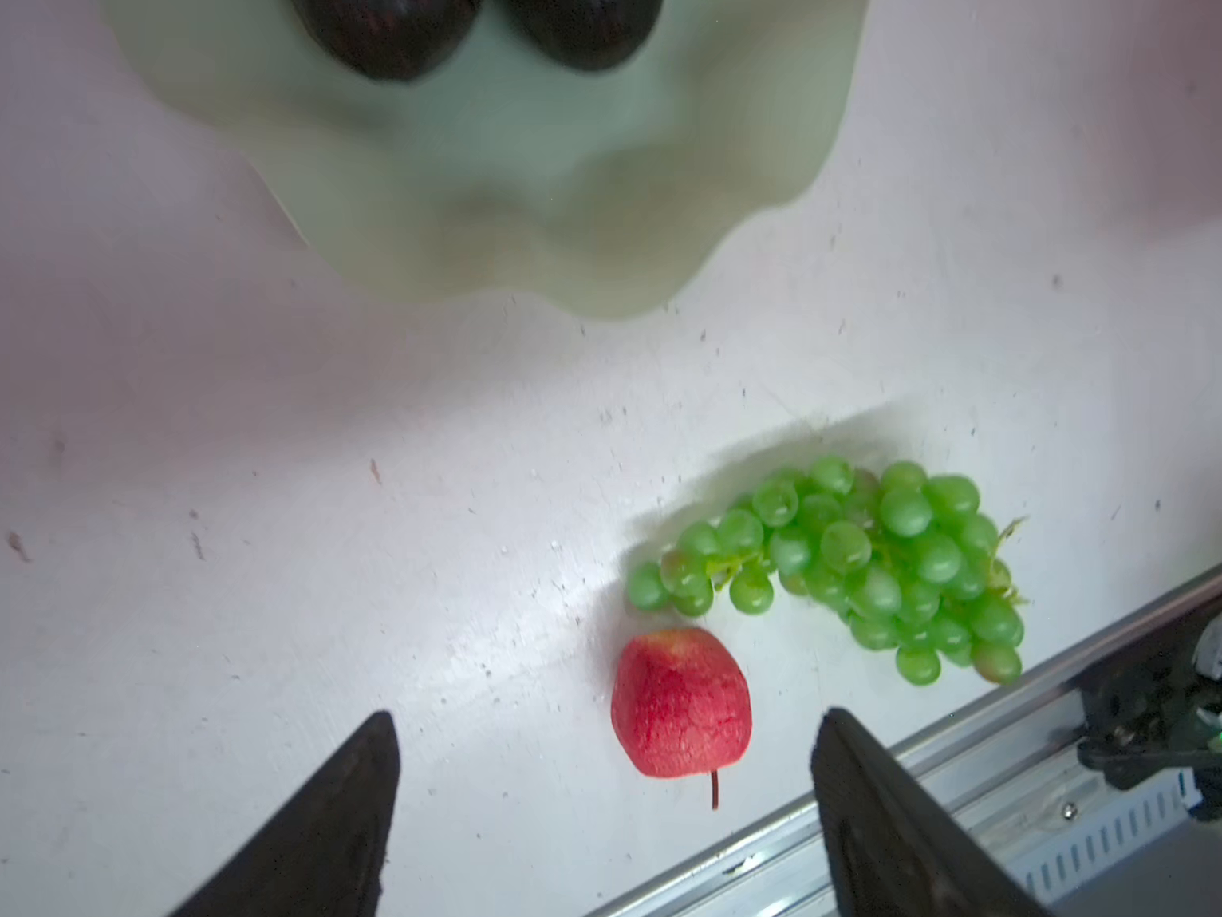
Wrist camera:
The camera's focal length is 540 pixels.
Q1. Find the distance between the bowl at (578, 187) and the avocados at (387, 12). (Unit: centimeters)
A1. Looks like 8.1 centimeters.

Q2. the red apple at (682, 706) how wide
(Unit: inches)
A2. Around 2.1 inches, I'd say.

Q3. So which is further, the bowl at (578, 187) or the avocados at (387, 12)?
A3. The bowl is the farther one.

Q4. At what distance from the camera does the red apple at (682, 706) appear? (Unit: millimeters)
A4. The camera is 195 millimeters from the red apple at (682, 706).

